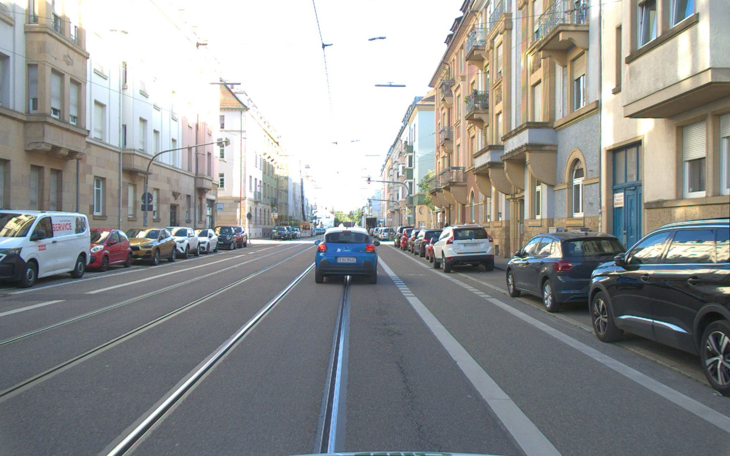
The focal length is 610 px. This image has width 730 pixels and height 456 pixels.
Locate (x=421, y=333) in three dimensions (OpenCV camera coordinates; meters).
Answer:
(0.74, 1.52, 8.96)

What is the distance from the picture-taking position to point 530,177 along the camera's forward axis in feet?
83.6

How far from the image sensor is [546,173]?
2284 cm

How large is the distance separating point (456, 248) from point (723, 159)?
10338 mm

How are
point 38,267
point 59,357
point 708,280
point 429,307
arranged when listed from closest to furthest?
point 708,280
point 59,357
point 429,307
point 38,267

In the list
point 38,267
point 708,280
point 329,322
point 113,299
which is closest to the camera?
point 708,280

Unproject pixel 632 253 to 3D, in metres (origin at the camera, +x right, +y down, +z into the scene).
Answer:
(3.50, 0.37, 8.20)

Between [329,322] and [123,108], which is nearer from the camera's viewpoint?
[329,322]

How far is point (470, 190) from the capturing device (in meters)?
39.9

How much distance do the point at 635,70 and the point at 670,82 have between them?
1.70m

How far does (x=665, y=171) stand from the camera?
15.0 m

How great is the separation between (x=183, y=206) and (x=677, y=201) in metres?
37.1

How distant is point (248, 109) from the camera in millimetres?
71225

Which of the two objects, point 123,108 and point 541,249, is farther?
point 123,108

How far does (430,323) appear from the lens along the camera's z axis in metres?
9.89

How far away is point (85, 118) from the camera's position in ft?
87.5

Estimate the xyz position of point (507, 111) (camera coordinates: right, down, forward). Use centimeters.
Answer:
(652, -514, 2924)

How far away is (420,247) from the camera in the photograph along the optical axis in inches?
1351

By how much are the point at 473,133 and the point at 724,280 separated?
3374 centimetres

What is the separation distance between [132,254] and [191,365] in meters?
19.5

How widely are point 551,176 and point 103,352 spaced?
1852cm

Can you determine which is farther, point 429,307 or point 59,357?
point 429,307

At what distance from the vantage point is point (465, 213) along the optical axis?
136 feet
